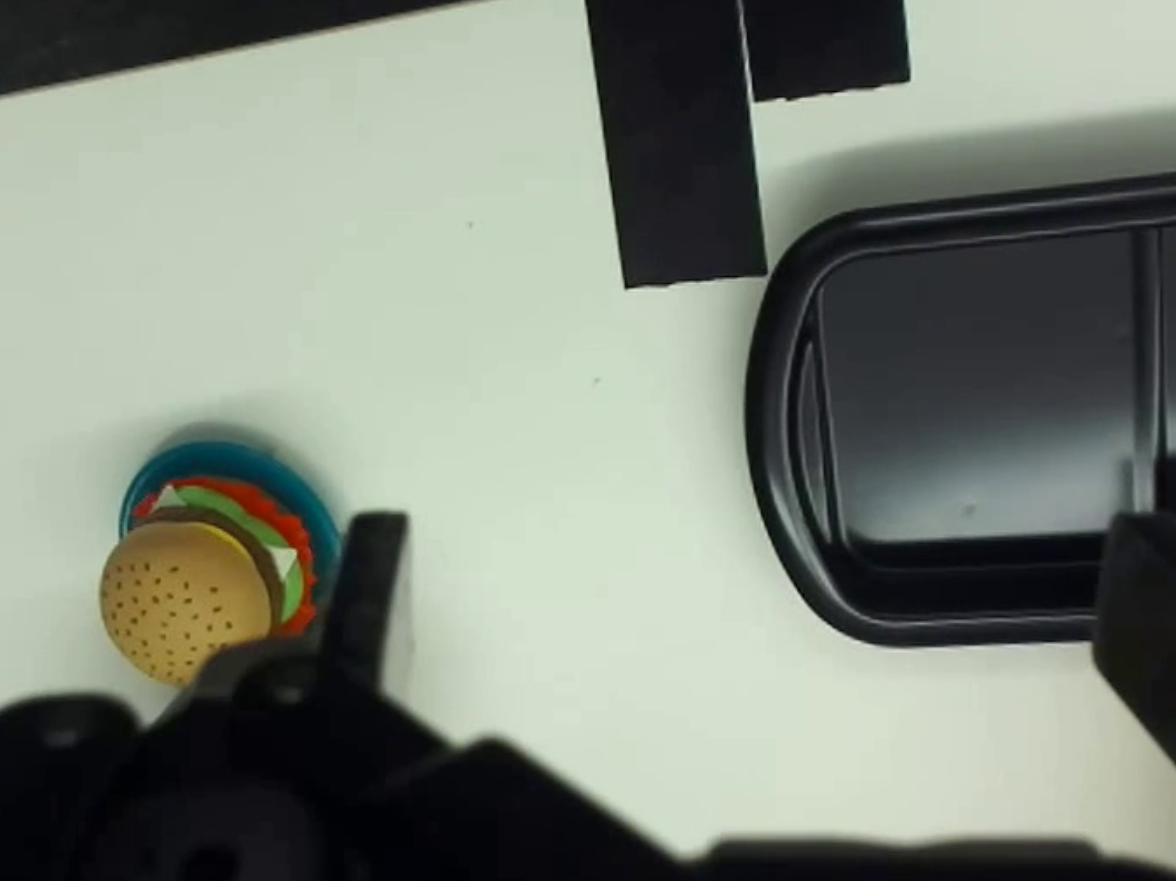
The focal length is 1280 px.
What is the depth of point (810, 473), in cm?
44.3
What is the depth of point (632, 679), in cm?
50.6
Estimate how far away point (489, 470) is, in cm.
49.2
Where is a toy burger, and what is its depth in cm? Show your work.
Position in the image: (229, 543)
Endpoints: (180, 684), (256, 448)
Size in pixels = sqrt((256 - 180)^2 + (684 - 448)^2) = 248 px
Actual size: about 9.4 cm
Distance = focal length * actual size / size in pixels = 1280 * 9.4 / 248 = 48.5 cm
